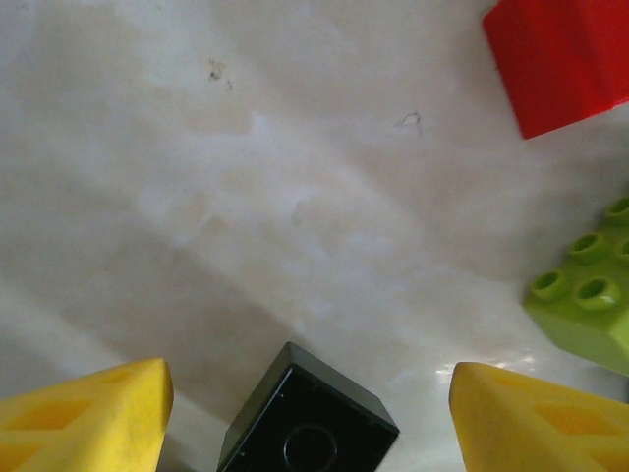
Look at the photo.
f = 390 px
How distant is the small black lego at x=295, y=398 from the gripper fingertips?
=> About 0.7 centimeters straight-line.
